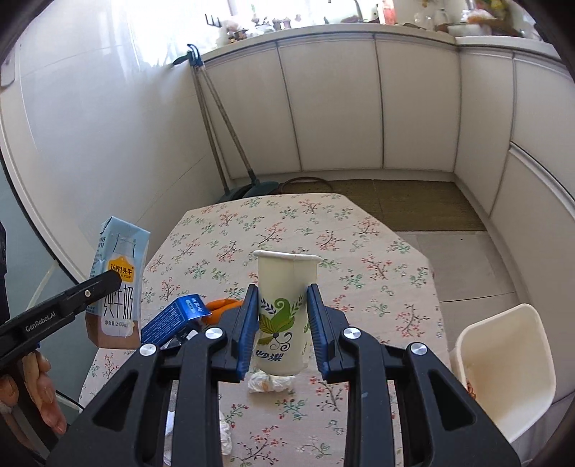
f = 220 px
**Question:** What's the depth to the point at 124,158?
**Answer:** Maybe 51.9 centimeters.

**Question:** please estimate depth for the point at 421,93
**Answer:** Depth: 66.0 centimeters.

**Question:** Distance of the point at 187,357 relative to the point at 446,196?
**Answer:** That's roughly 116.2 centimeters.

**Question:** Tell me the distance from the viewpoint to the point at 408,142.
**Answer:** I'd say 83.4 centimeters.

**Question:** Give me the range from the camera to the point at 187,357.
**Answer:** Roughly 6.4 centimeters.

**Question:** Distance, the point at 408,142 to the point at 372,320?
**Answer:** Just about 90.1 centimeters.

**Question:** Distance, the point at 124,158 to the point at 421,93?
**Answer:** Just about 115.1 centimeters.

